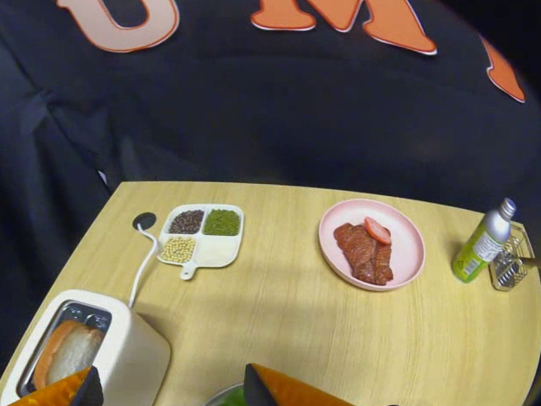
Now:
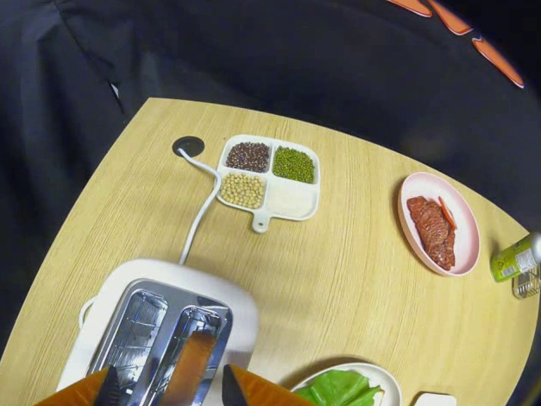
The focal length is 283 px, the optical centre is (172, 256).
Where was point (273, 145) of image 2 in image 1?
[207, 209]
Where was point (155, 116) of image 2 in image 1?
[124, 198]
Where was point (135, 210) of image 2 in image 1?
[101, 272]
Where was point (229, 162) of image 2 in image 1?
[171, 230]
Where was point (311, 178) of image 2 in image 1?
[235, 230]
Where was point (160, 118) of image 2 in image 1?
[127, 199]
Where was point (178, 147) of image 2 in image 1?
[137, 222]
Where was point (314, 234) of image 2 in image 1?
[236, 277]
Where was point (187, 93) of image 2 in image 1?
[160, 174]
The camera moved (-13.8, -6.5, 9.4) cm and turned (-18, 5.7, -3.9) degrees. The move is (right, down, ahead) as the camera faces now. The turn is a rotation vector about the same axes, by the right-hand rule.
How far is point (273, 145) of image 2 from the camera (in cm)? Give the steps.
In image 1: (207, 209)
Lens distortion: too large to triangulate
Estimated depth ≈ 41.8 cm
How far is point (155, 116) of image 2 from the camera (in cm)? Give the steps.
In image 1: (124, 198)
Lens distortion: too large to triangulate
Estimated depth ≈ 52.2 cm
